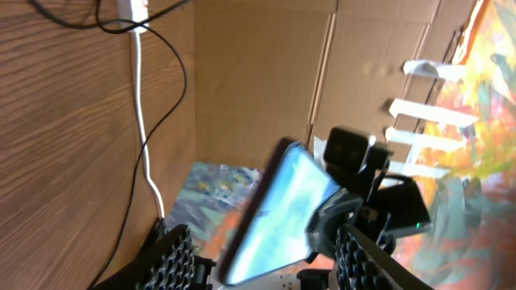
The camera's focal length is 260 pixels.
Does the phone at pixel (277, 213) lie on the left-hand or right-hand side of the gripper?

Right

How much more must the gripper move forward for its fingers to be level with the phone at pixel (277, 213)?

0.042 metres

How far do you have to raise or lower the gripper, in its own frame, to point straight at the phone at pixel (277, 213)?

Down: 0.025 metres

